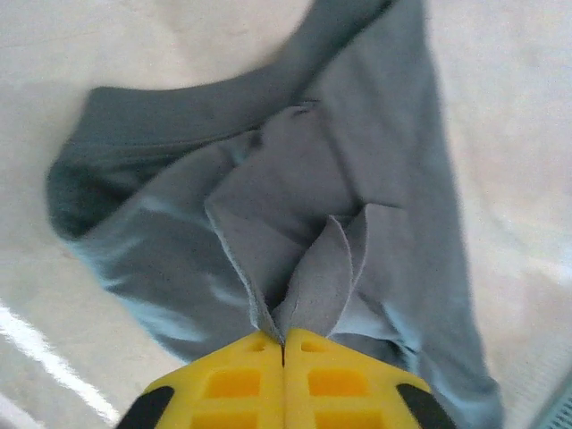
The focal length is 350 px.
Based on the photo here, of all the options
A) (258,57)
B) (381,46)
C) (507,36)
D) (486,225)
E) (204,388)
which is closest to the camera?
(204,388)

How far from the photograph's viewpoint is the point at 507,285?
1.343ft

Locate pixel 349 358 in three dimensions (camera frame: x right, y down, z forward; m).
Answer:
(0.014, 0.030, 0.073)

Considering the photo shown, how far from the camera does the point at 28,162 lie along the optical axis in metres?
0.139

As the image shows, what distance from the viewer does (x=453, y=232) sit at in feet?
1.007

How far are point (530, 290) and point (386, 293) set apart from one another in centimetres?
32.2

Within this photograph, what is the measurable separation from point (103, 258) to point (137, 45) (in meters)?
0.092

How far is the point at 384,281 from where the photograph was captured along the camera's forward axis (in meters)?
0.253

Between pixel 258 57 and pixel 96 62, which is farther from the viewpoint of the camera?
pixel 258 57

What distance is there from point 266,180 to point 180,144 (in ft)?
0.163

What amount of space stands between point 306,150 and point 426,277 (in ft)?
0.555

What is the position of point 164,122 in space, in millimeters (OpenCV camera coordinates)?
(-54, -43, 161)

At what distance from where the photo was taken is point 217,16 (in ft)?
0.540

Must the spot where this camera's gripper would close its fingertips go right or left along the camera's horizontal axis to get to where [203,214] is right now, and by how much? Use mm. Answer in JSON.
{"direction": "left", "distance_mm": 39}

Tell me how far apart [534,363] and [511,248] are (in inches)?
10.39

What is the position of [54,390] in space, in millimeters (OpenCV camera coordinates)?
(-107, 83, 164)

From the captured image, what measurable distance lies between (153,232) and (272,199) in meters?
0.067

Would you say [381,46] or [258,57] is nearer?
[258,57]

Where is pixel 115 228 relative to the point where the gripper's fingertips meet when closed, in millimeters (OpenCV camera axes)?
(-68, -30, 50)

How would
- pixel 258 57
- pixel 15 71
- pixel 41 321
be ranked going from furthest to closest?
pixel 258 57 > pixel 41 321 > pixel 15 71

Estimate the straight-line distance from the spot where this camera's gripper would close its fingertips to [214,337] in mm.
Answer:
105

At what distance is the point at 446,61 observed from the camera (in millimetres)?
258

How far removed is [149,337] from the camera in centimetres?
18.4

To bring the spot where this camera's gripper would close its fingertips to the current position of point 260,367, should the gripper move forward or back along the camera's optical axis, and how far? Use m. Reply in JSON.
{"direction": "back", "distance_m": 0.023}

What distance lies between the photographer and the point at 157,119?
0.522ft

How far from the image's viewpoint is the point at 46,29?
0.434 feet

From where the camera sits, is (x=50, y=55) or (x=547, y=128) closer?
(x=50, y=55)
